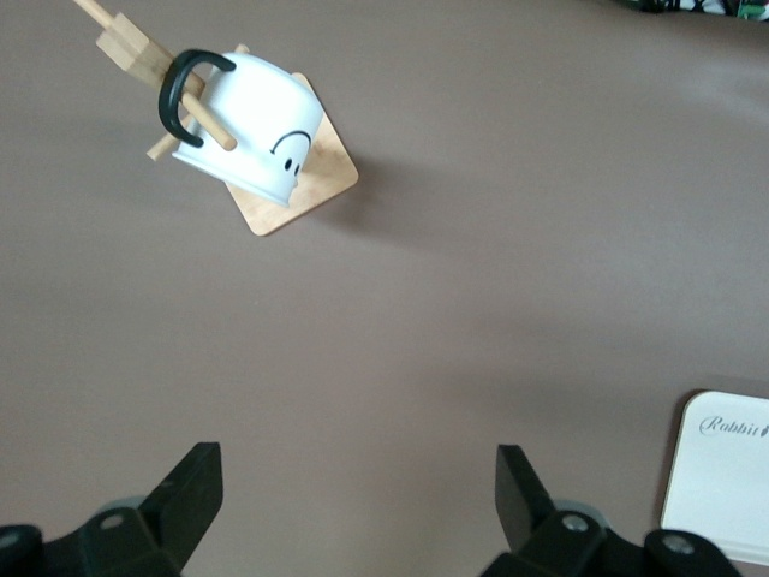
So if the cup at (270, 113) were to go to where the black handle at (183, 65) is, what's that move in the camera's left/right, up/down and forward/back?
4.8 cm to the left, then 1.8 cm up, then 3.4 cm back

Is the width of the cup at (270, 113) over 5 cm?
yes

